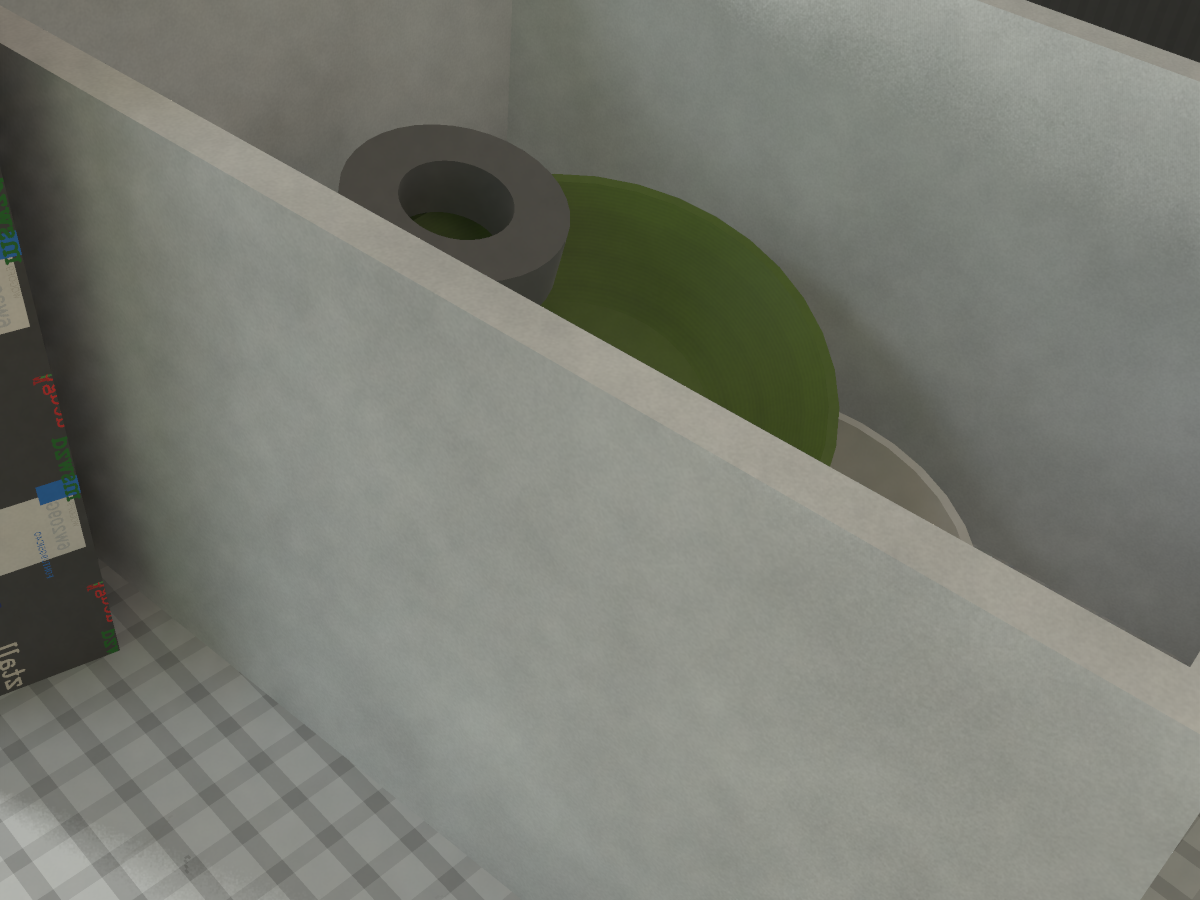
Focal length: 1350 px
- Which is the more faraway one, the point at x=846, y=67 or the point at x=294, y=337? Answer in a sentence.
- Of the point at x=846, y=67 and the point at x=294, y=337, the one with the larger depth is the point at x=846, y=67.
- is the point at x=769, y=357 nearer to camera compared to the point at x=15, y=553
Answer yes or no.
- no
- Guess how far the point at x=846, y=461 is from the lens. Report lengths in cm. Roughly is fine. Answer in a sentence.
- Relative to the camera, the point at x=846, y=461 sits at a depth of 42 centimetres.
